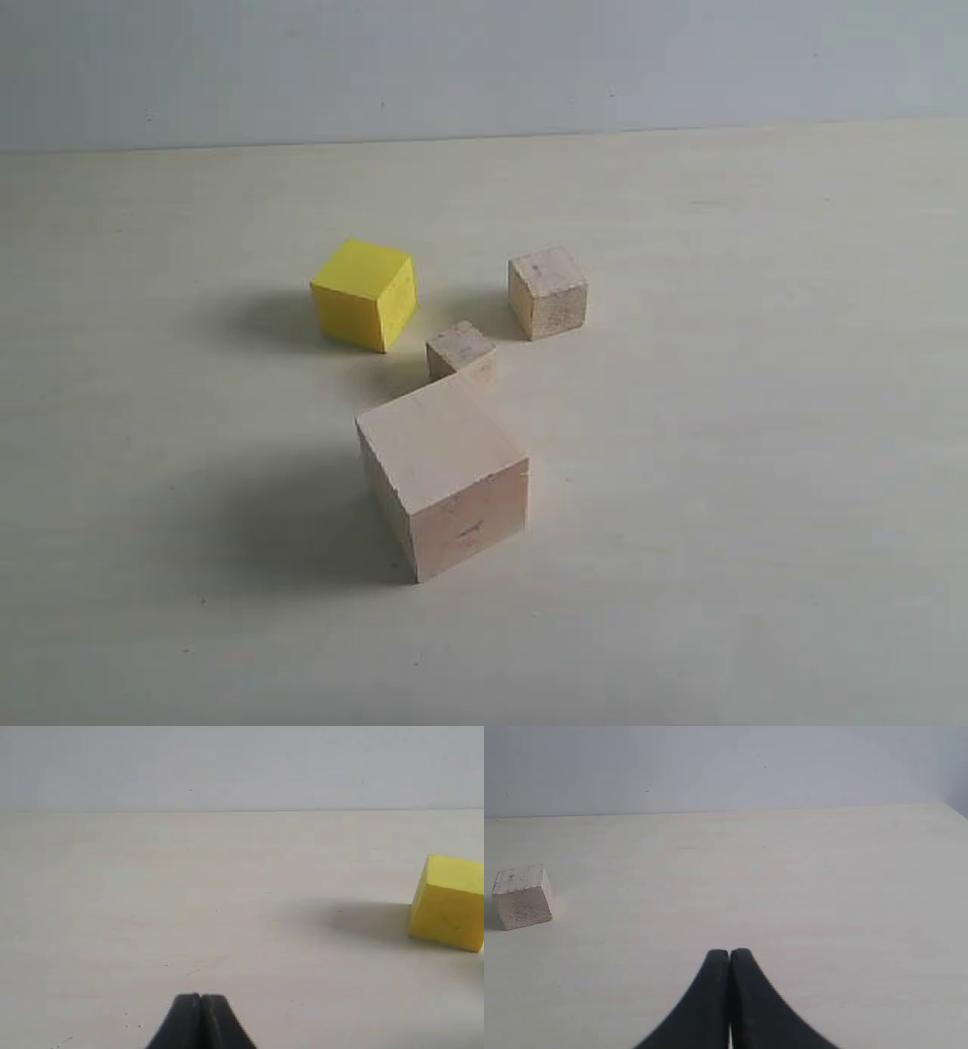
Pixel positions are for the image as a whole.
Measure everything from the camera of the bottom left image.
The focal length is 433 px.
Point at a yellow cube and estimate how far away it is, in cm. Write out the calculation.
Position in the image: (449, 903)
Opposite edges: (444, 945), (459, 859)
Apparent size = √((459 - 444)² + (945 - 859)²) = 87 px
Physical size ≈ 8.2 cm
Distance = focal length · physical size / apparent size = 433 · 8.2 / 87 = 40.8 cm
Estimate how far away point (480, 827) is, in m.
0.608
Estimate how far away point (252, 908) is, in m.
0.460
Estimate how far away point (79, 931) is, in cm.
43.3
